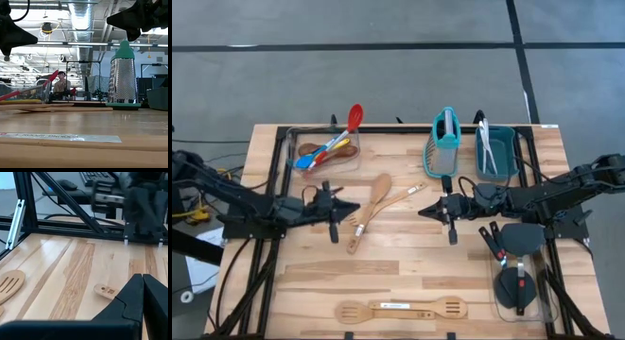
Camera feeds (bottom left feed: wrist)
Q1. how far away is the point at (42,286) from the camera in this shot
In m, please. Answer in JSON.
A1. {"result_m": 0.436}

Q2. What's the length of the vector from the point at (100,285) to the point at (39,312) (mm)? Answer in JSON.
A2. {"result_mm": 130}

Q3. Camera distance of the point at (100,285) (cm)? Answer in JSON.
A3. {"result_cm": 42.1}

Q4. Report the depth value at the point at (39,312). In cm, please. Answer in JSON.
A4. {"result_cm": 37.4}

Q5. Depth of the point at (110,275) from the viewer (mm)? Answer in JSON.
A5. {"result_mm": 454}

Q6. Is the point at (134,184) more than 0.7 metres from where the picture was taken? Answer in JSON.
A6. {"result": false}

